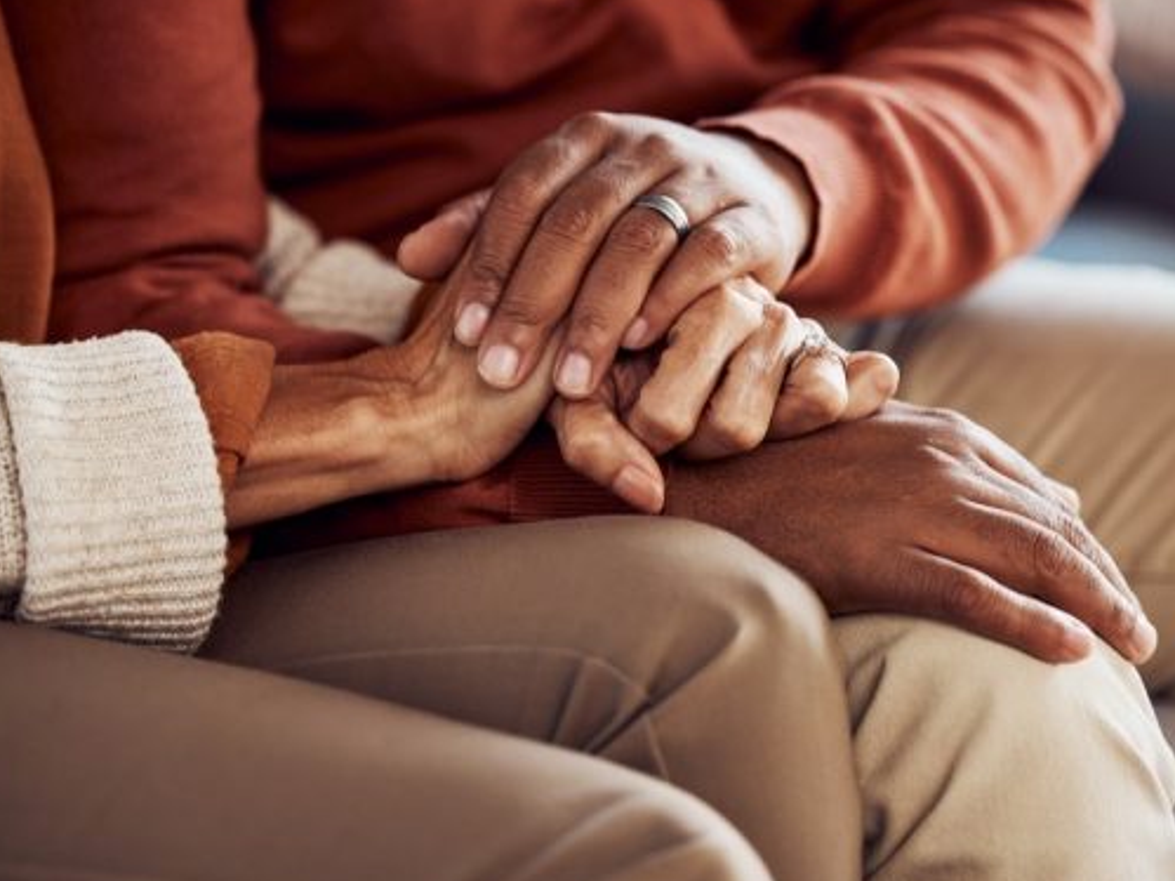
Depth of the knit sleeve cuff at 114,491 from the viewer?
The depth is 35.4 inches.
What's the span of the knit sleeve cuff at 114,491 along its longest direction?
Roughly 4.5 inches at its longest.
